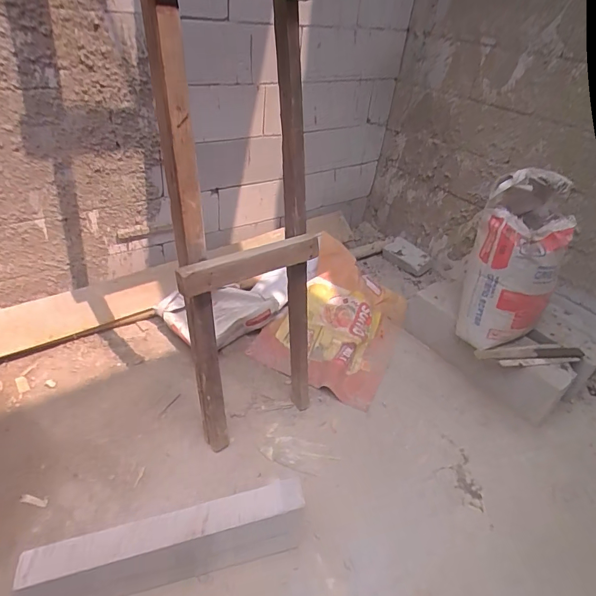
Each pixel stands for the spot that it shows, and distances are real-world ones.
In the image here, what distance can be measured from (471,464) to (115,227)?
1453 mm

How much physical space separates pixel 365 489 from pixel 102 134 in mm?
1366

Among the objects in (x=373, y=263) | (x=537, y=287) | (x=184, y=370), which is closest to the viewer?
(x=537, y=287)

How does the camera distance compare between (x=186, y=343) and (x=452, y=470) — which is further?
(x=186, y=343)

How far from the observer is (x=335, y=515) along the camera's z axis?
3.657 ft

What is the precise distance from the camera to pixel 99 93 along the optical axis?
130.4cm

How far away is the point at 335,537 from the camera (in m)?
1.067

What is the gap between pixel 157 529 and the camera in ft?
2.933

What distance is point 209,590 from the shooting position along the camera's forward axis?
95.0 cm

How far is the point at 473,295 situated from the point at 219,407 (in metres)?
0.902

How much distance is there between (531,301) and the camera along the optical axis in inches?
53.25

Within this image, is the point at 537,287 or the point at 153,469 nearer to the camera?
the point at 153,469

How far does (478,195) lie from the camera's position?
187.4 cm

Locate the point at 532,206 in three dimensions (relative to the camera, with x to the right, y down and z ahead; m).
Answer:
(0.830, -0.323, 1.472)

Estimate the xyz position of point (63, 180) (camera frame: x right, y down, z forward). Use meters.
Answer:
(-0.774, -0.389, 1.377)

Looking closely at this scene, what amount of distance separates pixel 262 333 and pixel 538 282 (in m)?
0.970

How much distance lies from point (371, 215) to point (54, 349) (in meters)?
1.657

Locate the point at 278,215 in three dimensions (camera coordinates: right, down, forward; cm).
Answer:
(-9.5, -39.6, 199.8)

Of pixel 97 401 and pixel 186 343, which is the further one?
pixel 186 343

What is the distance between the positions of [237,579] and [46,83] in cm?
143.4

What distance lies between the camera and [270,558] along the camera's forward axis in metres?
1.014

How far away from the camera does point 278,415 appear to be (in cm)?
134.9

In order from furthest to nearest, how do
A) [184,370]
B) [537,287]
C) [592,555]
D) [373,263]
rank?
1. [373,263]
2. [184,370]
3. [537,287]
4. [592,555]
